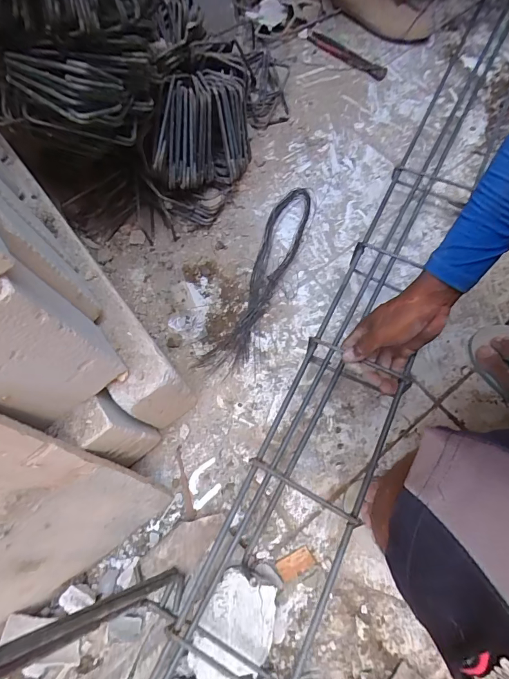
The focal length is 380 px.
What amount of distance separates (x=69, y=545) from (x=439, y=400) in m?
0.574

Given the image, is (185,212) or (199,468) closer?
(199,468)

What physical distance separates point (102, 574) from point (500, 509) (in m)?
0.569

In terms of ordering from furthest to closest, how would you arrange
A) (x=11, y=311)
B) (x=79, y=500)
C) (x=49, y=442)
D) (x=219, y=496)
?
(x=219, y=496) > (x=79, y=500) > (x=49, y=442) > (x=11, y=311)

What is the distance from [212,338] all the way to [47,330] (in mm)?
385

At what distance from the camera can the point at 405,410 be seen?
60.8cm

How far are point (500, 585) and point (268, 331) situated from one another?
523 mm

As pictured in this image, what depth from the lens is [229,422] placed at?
616mm

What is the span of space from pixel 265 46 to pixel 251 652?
3.683 feet

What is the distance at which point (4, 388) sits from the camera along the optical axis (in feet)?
0.995

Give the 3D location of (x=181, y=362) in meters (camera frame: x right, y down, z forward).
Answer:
(-0.126, 0.039, 0.651)

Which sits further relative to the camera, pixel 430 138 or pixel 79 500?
pixel 430 138

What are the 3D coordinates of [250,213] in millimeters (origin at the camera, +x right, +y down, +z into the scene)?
(-7, -249, 745)

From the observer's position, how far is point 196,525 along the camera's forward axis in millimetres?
529

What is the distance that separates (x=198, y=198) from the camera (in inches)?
27.59

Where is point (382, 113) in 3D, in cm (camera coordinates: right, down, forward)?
(28.1, -49.6, 83.0)

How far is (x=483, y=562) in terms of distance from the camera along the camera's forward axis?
16.9cm

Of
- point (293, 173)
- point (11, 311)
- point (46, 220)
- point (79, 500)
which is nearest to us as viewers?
point (11, 311)

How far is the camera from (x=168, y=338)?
66.2cm

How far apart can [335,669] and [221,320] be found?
0.528 m

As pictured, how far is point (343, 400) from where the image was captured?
618 millimetres

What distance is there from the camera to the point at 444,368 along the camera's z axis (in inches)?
24.82

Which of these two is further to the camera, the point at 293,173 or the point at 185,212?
the point at 293,173
